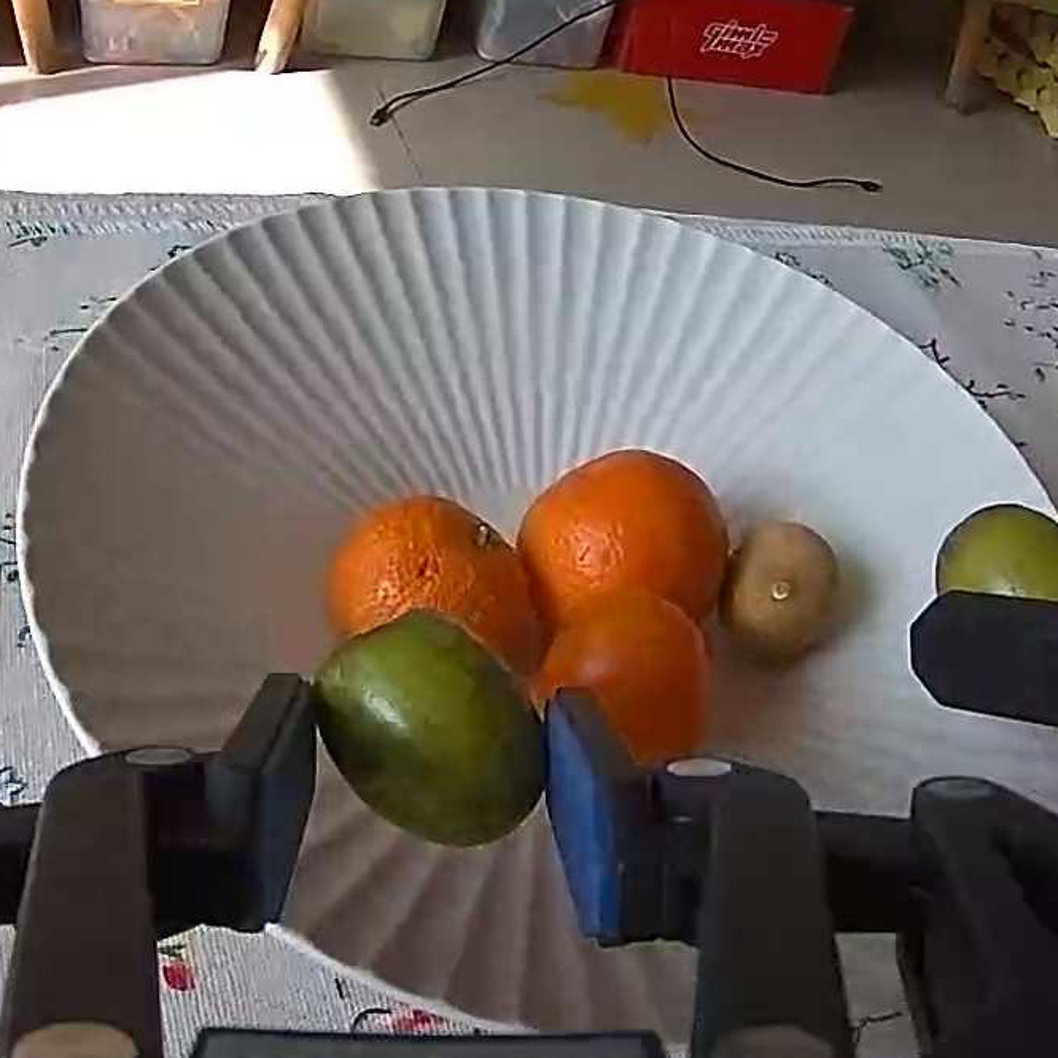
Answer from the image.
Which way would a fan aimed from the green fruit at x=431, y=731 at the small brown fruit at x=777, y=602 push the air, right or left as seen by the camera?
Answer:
right
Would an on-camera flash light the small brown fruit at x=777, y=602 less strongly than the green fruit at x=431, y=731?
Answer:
yes
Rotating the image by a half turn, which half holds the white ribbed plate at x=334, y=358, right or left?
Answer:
right
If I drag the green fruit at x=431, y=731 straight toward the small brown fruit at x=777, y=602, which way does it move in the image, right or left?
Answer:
right
